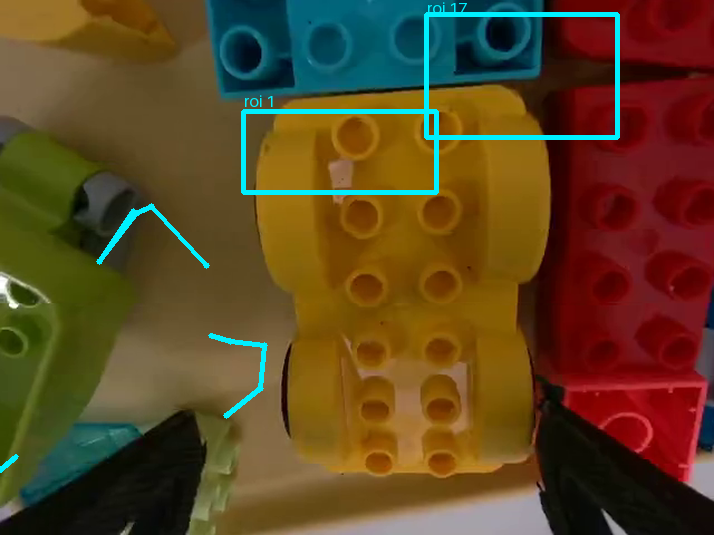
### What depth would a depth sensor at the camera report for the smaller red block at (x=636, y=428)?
10.4 cm

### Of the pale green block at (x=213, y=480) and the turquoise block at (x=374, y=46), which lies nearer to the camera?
The turquoise block

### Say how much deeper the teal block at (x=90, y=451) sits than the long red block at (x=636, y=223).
5.2 cm

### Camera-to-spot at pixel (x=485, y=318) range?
9.6 cm

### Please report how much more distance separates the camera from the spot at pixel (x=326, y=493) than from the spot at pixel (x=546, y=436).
5.5 cm

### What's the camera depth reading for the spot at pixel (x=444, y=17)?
8.1 cm

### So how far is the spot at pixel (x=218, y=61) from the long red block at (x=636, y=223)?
9.1 cm

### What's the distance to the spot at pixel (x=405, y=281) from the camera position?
9.3 cm

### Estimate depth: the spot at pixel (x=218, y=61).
8.7 cm

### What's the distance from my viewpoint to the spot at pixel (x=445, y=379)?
10.0 cm

